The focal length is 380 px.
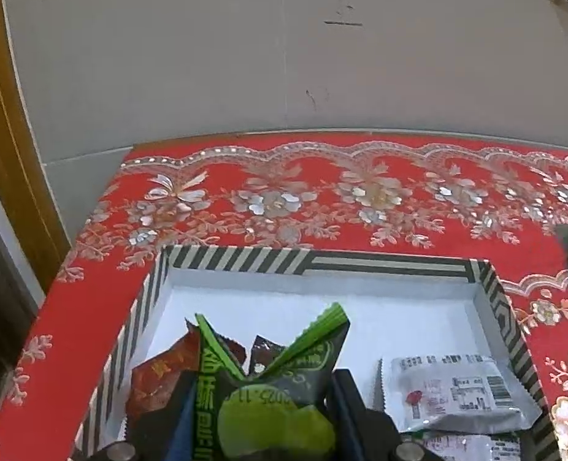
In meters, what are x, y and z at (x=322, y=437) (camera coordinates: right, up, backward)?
(0.011, -0.053, -0.086)

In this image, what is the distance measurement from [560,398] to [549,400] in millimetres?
11

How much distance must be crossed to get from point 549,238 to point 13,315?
709 mm

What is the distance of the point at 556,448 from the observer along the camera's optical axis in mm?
120

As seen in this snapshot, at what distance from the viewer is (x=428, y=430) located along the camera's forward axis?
0.492ft

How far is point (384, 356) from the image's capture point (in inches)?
8.23

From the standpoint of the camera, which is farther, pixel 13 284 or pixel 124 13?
pixel 13 284

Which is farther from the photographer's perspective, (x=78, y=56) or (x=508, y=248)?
(x=78, y=56)

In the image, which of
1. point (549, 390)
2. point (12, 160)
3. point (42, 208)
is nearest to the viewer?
point (549, 390)

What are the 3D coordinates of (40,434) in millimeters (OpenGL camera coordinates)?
(-139, -112, -158)

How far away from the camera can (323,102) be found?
1.683 feet

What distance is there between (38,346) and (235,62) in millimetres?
411

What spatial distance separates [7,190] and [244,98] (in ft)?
1.172

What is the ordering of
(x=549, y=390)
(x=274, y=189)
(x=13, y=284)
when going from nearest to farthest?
(x=549, y=390), (x=274, y=189), (x=13, y=284)

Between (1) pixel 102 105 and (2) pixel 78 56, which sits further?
(1) pixel 102 105

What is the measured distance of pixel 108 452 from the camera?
0.068m

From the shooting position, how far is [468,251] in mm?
301

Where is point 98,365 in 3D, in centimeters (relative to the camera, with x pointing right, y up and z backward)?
(-11.6, -8.1, -20.3)

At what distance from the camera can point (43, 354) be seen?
0.674 feet

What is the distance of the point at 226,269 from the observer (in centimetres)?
24.6

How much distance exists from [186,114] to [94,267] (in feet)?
0.954

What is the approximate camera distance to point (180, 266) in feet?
0.812

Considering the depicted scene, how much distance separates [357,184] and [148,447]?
347mm
